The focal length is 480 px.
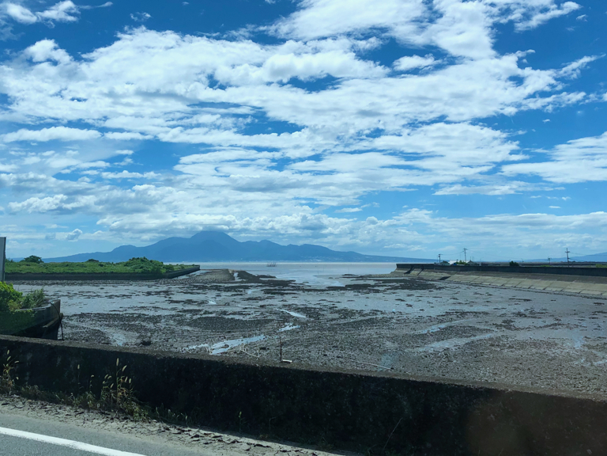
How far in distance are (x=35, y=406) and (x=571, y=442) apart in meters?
6.74

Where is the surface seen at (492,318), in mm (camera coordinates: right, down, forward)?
(10464, 5065, 27445)

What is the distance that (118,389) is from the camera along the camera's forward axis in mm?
6543

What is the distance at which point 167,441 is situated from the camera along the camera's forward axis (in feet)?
18.4

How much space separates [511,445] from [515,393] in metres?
0.52

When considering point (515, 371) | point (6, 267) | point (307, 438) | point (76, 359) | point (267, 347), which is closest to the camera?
point (307, 438)

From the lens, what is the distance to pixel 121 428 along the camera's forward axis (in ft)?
19.5

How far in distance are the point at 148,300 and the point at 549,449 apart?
114 feet

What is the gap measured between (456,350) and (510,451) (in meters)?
13.0

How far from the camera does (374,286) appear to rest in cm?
5677

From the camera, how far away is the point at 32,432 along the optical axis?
5653mm

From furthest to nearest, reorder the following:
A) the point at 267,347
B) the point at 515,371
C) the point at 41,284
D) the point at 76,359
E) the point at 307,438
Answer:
the point at 41,284, the point at 267,347, the point at 515,371, the point at 76,359, the point at 307,438

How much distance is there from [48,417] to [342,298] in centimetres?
3466

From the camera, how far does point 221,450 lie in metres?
5.48

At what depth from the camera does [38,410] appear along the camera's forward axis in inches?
257

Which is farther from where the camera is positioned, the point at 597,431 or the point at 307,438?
the point at 307,438

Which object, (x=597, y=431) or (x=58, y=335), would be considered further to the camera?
(x=58, y=335)

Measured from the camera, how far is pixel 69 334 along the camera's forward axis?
62.6ft

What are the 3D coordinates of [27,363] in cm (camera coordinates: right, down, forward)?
(-433, 213, 724)

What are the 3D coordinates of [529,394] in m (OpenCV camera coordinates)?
(2.29, 1.70, 5.03)

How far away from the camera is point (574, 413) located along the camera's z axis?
16.1 ft

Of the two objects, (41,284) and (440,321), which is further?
(41,284)

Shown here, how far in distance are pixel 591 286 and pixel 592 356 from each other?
35.6 m
